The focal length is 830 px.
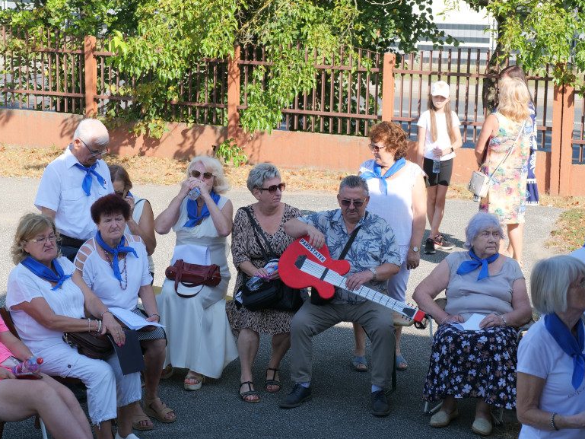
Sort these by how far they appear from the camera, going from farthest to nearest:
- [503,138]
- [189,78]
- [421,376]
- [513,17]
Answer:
[189,78], [513,17], [503,138], [421,376]

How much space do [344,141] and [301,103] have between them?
1.12m

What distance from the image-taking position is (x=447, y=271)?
5.36 metres

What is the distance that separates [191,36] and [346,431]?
28.0ft

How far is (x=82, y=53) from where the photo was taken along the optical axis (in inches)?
567

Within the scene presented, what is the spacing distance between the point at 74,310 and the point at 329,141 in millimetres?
8625

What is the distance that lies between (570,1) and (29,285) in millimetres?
9046

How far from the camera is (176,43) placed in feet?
40.3

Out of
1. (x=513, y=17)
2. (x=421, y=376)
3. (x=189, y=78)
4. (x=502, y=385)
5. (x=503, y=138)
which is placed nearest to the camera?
(x=502, y=385)

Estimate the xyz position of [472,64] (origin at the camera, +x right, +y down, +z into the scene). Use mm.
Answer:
(5651, -4865, 25964)

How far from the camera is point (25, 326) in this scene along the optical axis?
15.2ft

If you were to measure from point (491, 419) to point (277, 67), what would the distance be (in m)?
8.26

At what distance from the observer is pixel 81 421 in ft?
13.8

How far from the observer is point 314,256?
18.1 ft

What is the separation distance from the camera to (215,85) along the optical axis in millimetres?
13502

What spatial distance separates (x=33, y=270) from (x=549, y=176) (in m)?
8.77

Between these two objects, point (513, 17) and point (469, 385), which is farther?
point (513, 17)

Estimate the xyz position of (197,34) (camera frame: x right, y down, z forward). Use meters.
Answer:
(-1.42, -2.75, 12.30)

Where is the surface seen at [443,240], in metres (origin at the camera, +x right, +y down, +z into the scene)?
(1.68, 0.23, 9.26)

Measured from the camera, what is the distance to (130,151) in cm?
1409

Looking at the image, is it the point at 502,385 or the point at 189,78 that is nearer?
the point at 502,385

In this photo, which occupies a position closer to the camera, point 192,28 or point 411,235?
point 411,235

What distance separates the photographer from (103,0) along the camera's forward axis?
14.2 m
